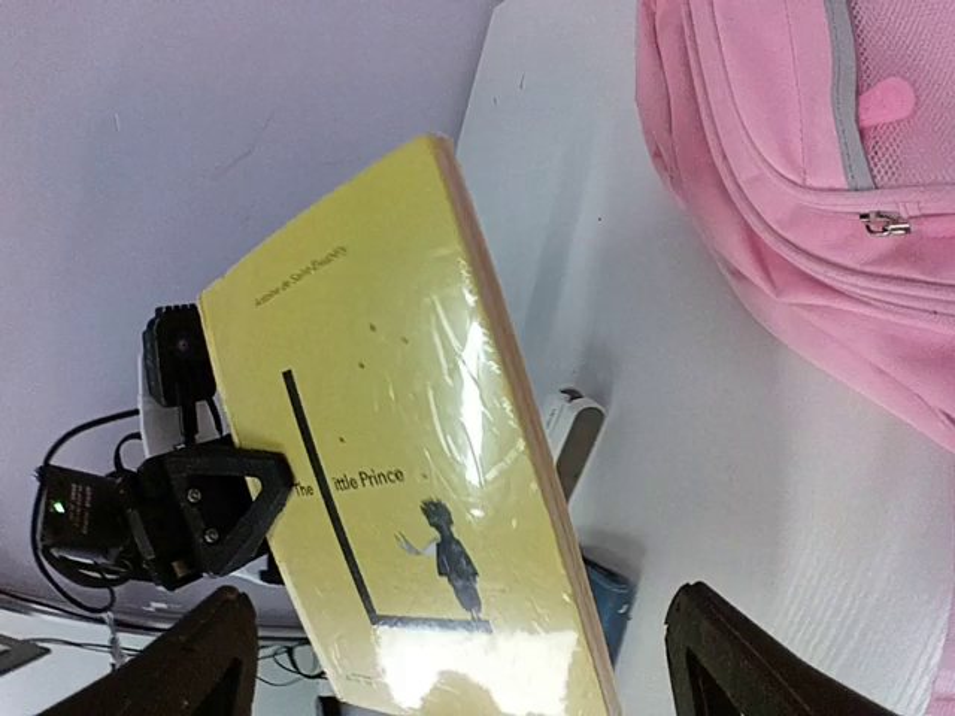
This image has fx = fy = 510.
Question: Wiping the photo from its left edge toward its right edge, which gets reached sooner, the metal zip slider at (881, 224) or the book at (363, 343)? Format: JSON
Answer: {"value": "the book"}

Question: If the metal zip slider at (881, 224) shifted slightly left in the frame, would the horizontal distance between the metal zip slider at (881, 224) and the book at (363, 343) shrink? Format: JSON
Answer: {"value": "yes"}

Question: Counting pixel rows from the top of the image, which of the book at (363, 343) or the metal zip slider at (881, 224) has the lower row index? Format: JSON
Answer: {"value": "the metal zip slider"}

